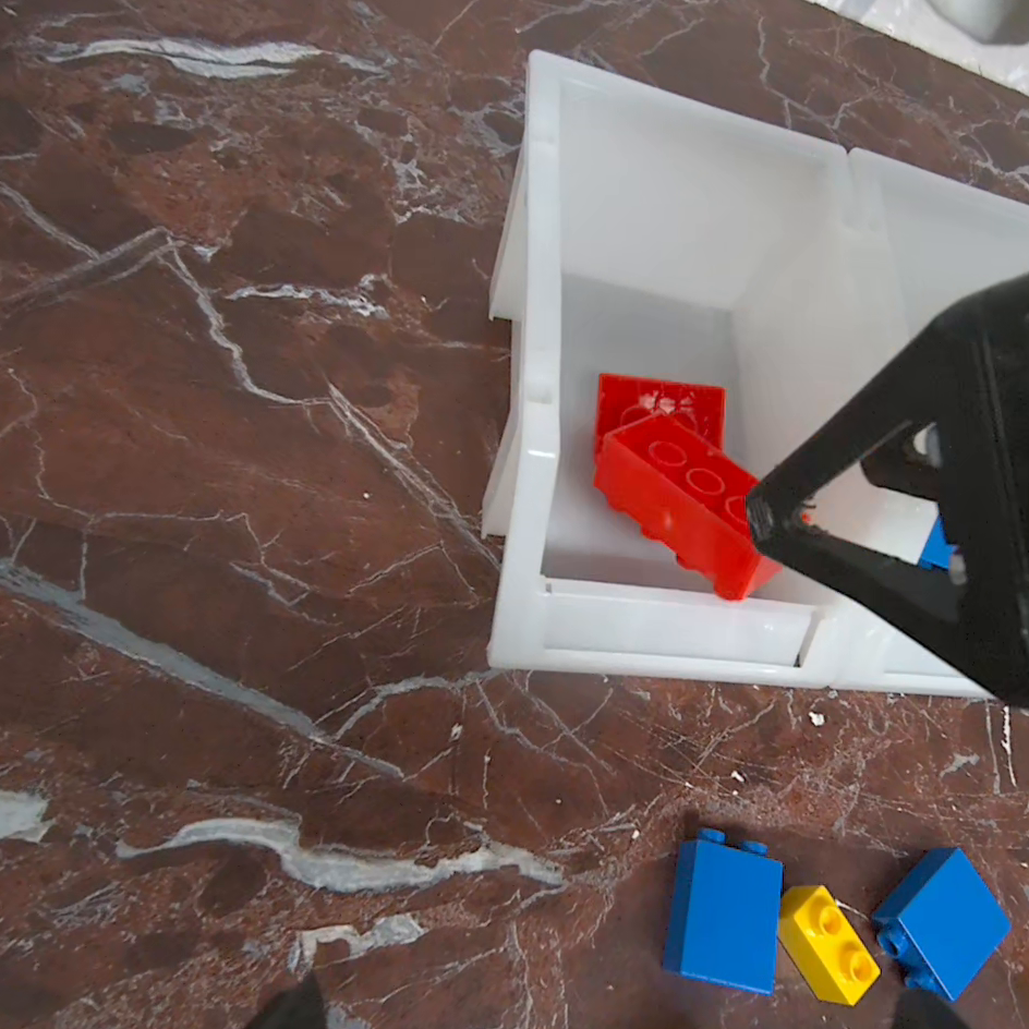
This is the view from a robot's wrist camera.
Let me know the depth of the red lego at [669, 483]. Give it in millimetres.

The red lego at [669, 483] appears at a camera distance of 244 mm.

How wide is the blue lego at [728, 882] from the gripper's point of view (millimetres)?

Side to side, the width of the blue lego at [728, 882] is about 35 mm.

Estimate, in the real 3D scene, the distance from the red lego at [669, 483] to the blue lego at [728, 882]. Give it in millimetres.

The red lego at [669, 483] and the blue lego at [728, 882] sit about 123 mm from each other.

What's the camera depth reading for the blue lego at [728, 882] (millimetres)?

The image puts the blue lego at [728, 882] at a depth of 235 mm.

